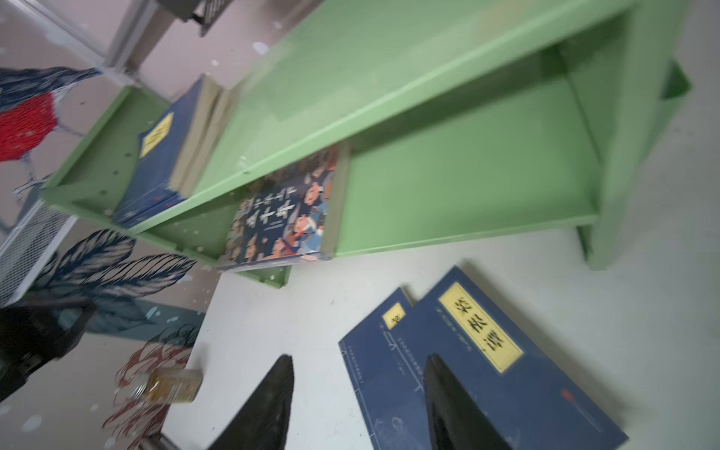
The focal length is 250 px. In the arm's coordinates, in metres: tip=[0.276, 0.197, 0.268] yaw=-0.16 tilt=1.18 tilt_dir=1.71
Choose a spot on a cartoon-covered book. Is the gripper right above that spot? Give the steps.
Cartoon-covered book: at (286, 221)
Spot straight below the gripper: (493, 393)
Error right in the image ≈ -0.185 m
Error up in the image ≈ 0.191 m
Image right, in the arm's axes = (cos(yaw), sin(yaw)) = (cos(-0.16), sin(-0.16)) = (0.987, -0.159)
Image up, in the arm's axes = (-sin(yaw), cos(yaw)) = (0.159, 0.987)
Move = error right × image right + error up × image up = -0.185 × (0.987, -0.159) + 0.191 × (0.159, 0.987) = (-0.152, 0.218) m
New position = tip + move = (0.276, 0.197) + (-0.152, 0.218) = (0.124, 0.415) m
Length of the move = √((-0.152)² + 0.218²) = 0.266 m
Lined up (within 0.02 m)? 0.266 ≥ 0.02, so no
